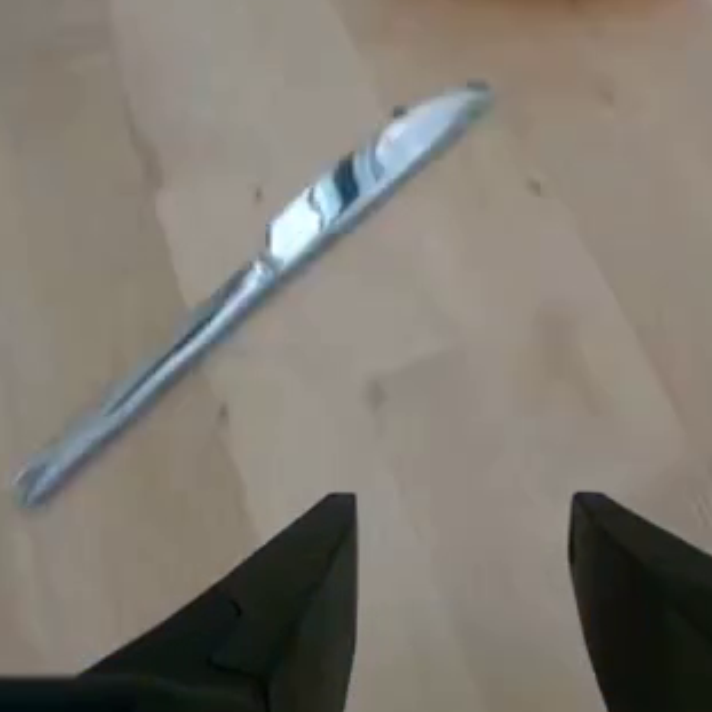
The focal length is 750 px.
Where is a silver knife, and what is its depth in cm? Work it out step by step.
Location: (360, 182)
Endpoints: (14, 486), (473, 82)
Apparent span = sqrt((473 - 14)^2 + (486 - 82)^2) = 611 px
Actual span ≈ 22.2 cm
Distance = focal length * actual span / apparent span = 750 * 22.2 / 611 = 27.3 cm
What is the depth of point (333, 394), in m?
0.25
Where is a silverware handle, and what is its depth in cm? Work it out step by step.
Location: (223, 310)
Endpoints: (19, 499), (271, 265)
Apparent span = sqrt((271 - 19)^2 + (499 - 265)^2) = 344 px
Actual span ≈ 11.4 cm
Distance = focal length * actual span / apparent span = 750 * 11.4 / 344 = 24.9 cm
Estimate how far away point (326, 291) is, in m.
0.26
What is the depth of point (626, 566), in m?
0.09
